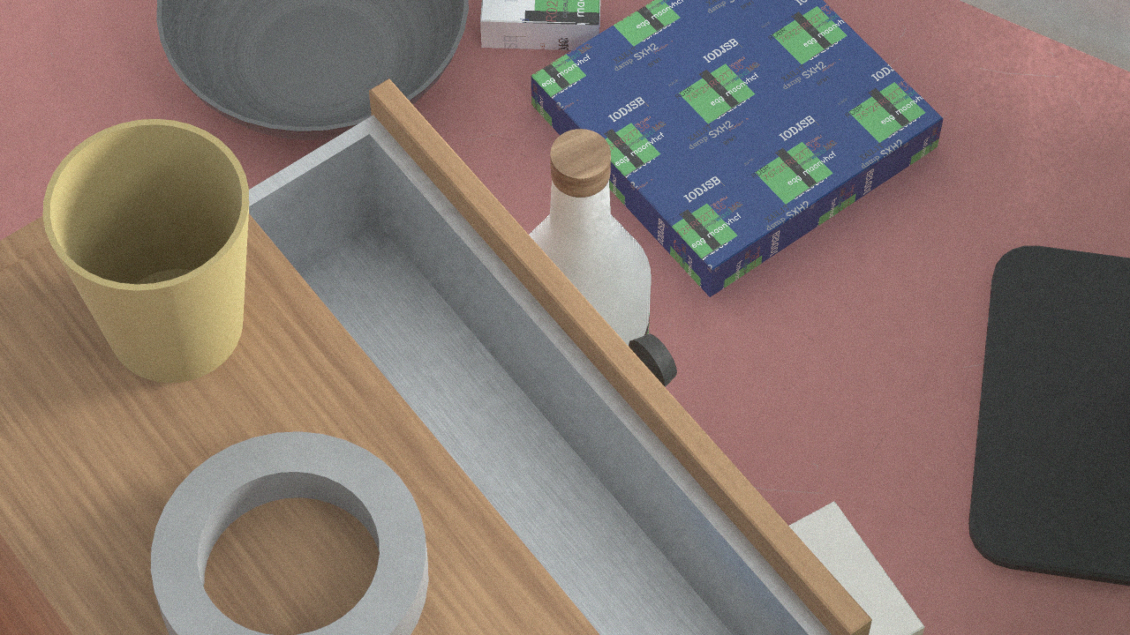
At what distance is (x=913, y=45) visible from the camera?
1.756 meters

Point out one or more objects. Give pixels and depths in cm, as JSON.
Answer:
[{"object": "cup", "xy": [154, 233], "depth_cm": 120.5}, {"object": "box", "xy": [737, 123], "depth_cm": 168.3}]

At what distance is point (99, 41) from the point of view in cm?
175.8

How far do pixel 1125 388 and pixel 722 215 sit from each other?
0.859 ft

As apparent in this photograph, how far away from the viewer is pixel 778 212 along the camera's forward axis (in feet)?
5.410

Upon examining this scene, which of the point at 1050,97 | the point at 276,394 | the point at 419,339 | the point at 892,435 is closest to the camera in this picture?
the point at 276,394

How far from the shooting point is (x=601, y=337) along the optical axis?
123.1 cm

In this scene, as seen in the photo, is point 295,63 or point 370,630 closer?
point 370,630

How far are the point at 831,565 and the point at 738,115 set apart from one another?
34.2 cm

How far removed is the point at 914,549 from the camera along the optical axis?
1568 mm

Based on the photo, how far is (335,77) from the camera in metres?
1.738

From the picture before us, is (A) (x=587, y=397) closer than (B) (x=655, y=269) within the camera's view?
Yes

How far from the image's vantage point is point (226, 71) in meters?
1.732

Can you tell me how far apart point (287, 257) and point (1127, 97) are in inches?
25.22

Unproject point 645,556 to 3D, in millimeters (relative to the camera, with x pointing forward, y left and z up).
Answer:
(1284, -38, -114)

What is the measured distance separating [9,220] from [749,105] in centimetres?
46.6

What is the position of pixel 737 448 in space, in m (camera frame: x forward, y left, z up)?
(1.602, -0.102, -0.078)

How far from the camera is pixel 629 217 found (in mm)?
1687
